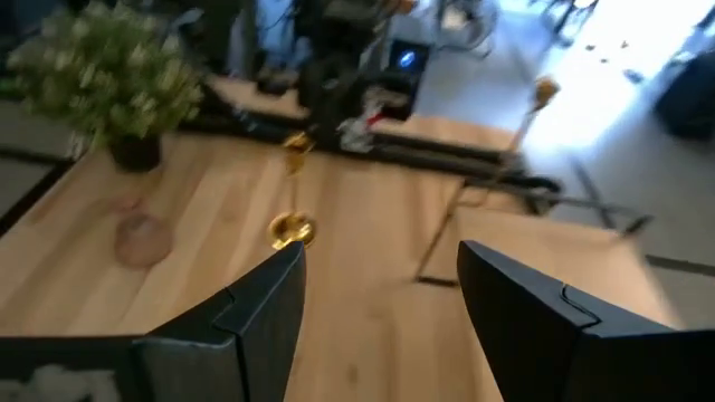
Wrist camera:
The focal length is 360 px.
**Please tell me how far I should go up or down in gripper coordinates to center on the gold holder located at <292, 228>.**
down by 16.2 centimeters

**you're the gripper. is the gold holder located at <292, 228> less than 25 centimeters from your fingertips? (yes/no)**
no

